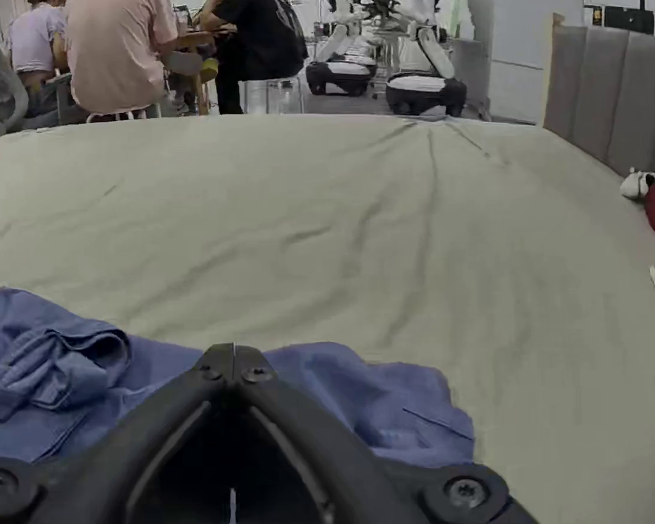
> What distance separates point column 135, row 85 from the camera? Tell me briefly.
Depth: 109 centimetres.
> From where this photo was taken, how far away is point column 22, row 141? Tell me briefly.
Approximately 73 centimetres.
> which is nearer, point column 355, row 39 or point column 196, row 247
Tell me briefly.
That would be point column 196, row 247.
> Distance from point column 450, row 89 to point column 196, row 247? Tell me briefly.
It's about 283 centimetres.
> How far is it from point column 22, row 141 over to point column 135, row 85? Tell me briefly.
55 centimetres
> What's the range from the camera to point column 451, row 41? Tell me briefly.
263 centimetres from the camera.
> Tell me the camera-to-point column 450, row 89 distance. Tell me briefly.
Its depth is about 252 centimetres.
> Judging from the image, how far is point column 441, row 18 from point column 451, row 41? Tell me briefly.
Close to 30 centimetres.
